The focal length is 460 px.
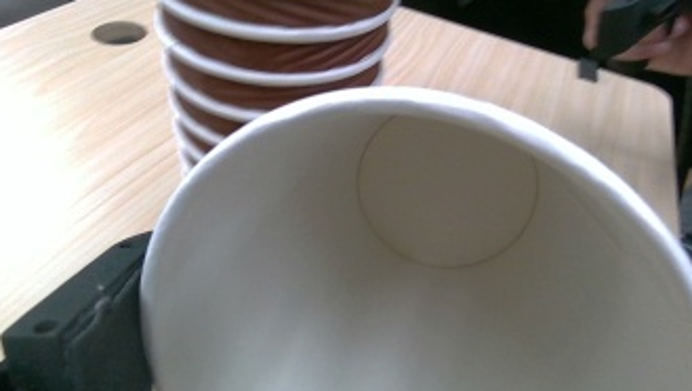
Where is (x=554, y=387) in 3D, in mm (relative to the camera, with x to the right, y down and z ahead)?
(34, 31, 73)

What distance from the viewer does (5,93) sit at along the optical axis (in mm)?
357

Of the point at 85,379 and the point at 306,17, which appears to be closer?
the point at 85,379

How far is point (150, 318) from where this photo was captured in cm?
6.2

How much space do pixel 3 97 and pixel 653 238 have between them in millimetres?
436

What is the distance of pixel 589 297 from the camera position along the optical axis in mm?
70

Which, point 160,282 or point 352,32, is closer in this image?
point 160,282

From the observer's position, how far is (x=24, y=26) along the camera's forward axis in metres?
0.43

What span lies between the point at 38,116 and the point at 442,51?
38.1 centimetres

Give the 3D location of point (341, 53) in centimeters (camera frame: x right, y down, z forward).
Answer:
(-0.1, -4.6, 15.2)

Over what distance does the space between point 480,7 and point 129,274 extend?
0.64 meters

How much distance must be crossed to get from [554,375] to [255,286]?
0.171 feet

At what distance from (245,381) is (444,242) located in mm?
51

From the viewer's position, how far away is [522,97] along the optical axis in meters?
0.45

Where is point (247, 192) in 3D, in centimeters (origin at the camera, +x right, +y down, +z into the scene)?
(-1.4, 0.0, 6.7)

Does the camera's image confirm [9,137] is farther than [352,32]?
Yes

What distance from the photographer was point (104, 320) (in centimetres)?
5.6

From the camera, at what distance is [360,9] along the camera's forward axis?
0.476 ft

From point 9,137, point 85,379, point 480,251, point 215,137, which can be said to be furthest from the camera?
point 9,137

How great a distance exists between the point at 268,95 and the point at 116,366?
110 millimetres

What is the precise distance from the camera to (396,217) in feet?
0.33

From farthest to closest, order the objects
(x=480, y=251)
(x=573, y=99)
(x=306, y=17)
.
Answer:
1. (x=573, y=99)
2. (x=306, y=17)
3. (x=480, y=251)

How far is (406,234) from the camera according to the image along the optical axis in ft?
0.34
